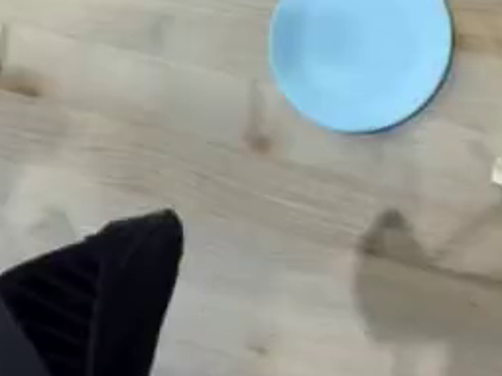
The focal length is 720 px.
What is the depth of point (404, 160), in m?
0.443
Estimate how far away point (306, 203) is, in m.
0.453
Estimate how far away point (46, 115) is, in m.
0.492
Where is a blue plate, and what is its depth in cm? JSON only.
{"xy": [361, 20], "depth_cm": 44.9}
